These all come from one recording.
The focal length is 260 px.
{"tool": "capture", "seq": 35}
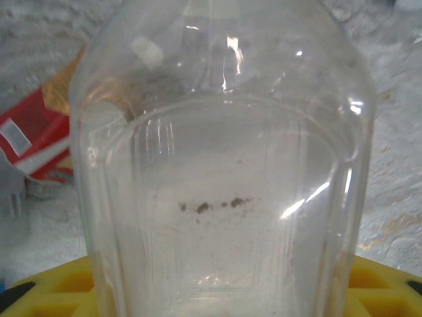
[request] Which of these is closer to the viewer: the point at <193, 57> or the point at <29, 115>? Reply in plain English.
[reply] Weighing the point at <193, 57> against the point at <29, 115> for camera distance, the nearer is the point at <29, 115>.
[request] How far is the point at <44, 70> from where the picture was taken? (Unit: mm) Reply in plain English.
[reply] The camera is separated from the point at <44, 70> by 232mm.
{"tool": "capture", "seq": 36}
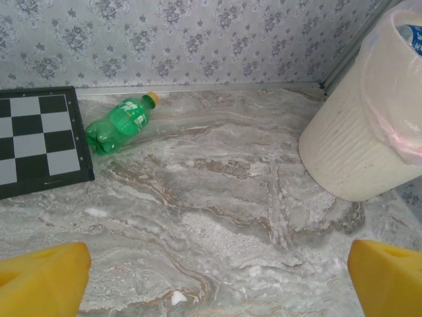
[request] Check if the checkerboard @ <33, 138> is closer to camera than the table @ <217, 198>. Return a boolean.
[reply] True
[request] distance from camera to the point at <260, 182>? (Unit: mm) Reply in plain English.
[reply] The z-distance from the camera to the point at <260, 182> is 531mm.
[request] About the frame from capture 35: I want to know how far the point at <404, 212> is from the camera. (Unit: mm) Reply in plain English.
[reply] The point at <404, 212> lies at roughly 230mm from the camera.
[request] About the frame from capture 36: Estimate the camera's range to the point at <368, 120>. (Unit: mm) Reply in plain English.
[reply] The point at <368, 120> appears at a camera distance of 423mm.
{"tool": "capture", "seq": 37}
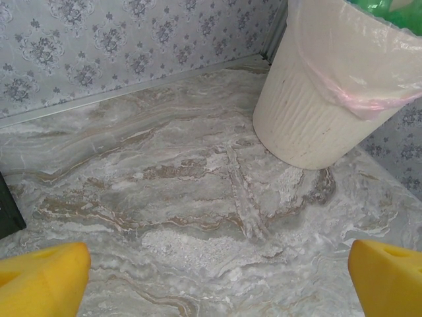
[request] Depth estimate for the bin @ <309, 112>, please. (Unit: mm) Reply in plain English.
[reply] The picture puts the bin @ <309, 112> at a depth of 427mm.
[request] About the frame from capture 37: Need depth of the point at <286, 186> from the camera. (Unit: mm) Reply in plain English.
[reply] The point at <286, 186> has a depth from the camera of 509mm.
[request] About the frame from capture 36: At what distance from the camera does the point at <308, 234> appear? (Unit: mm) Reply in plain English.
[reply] Seen from the camera, the point at <308, 234> lies at a depth of 495mm.
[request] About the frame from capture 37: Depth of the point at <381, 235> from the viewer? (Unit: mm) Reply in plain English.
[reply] The picture puts the point at <381, 235> at a depth of 492mm.
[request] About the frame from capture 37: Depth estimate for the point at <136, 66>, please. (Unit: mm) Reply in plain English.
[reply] From where the picture was taken, the point at <136, 66> is about 568mm away.
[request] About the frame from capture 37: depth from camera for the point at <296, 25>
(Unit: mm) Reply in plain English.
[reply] The point at <296, 25> has a depth from the camera of 385mm.
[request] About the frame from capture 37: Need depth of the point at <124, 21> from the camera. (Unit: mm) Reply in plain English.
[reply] The point at <124, 21> sits 474mm from the camera.
